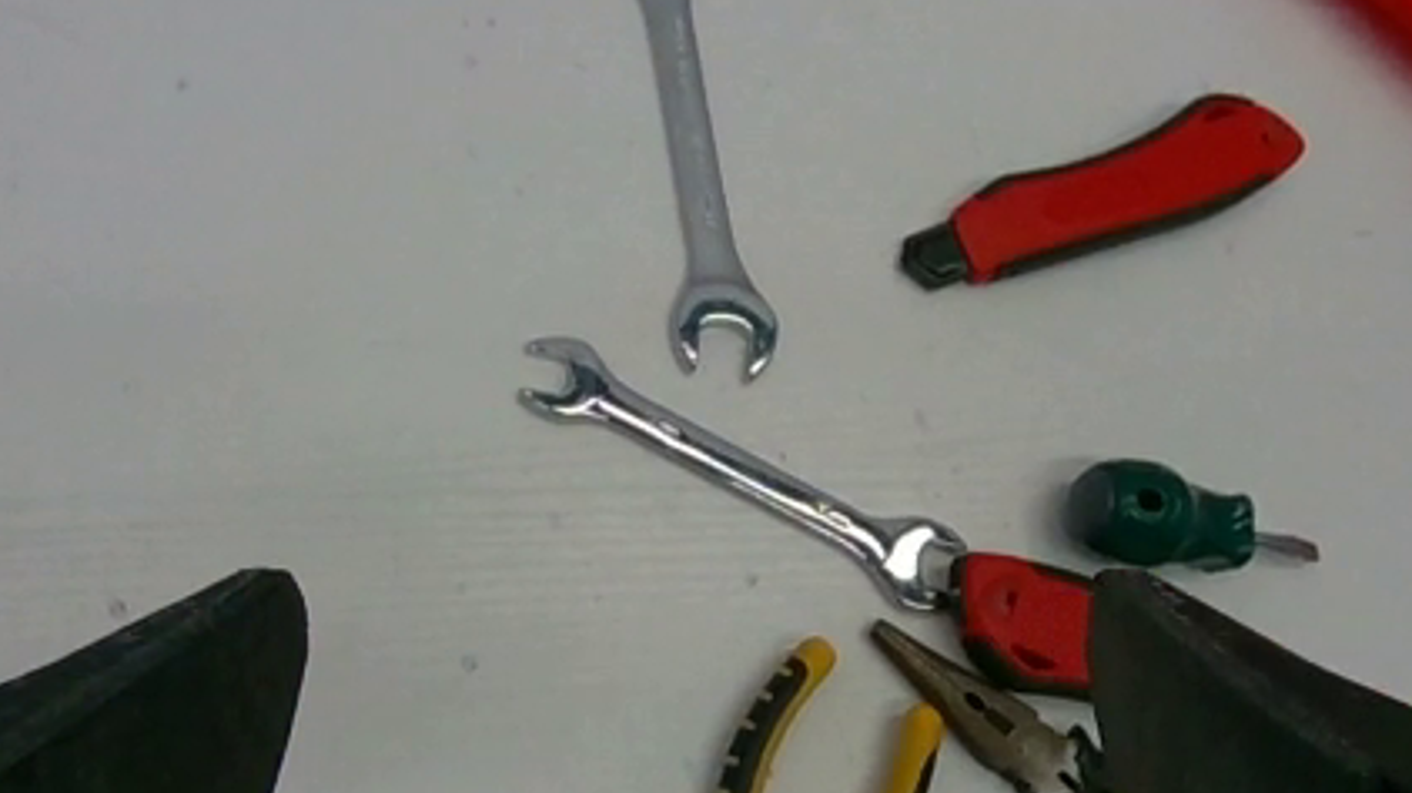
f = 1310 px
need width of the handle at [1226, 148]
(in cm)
3.0
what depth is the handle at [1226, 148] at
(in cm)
45.0
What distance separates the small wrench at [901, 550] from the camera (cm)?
39.9
